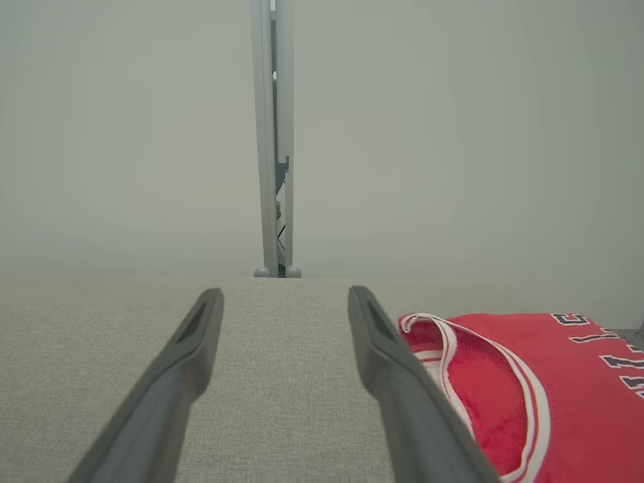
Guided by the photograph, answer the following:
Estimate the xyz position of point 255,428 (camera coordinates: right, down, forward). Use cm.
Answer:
(-5.3, 14.9, 25.0)

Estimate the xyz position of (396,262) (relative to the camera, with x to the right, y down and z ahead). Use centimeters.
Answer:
(17.2, 5.2, 81.3)

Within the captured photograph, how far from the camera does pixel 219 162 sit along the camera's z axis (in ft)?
2.288

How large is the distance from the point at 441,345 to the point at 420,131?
0.517m

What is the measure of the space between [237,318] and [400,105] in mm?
523

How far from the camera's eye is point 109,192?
699mm

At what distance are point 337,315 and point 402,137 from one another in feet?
1.449

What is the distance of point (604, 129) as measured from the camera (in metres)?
0.716

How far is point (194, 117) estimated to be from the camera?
0.661 m

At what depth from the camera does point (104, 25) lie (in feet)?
1.926

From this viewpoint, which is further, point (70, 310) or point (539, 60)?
point (539, 60)

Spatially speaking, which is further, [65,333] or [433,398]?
[65,333]

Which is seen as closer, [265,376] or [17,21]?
[265,376]

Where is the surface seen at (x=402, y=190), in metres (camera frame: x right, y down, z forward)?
(0.169, -0.108, 0.746)

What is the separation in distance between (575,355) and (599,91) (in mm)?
645

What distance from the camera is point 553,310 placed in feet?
2.894

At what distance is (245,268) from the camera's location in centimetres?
79.6

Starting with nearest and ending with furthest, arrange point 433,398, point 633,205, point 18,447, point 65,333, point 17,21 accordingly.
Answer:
point 433,398 < point 18,447 < point 65,333 < point 17,21 < point 633,205

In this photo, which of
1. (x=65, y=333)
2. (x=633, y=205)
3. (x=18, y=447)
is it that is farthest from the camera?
(x=633, y=205)

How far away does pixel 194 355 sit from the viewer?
0.247 ft

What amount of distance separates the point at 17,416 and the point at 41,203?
25.38 inches

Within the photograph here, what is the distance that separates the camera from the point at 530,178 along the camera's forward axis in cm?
74.8

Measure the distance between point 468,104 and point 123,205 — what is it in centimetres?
74.5
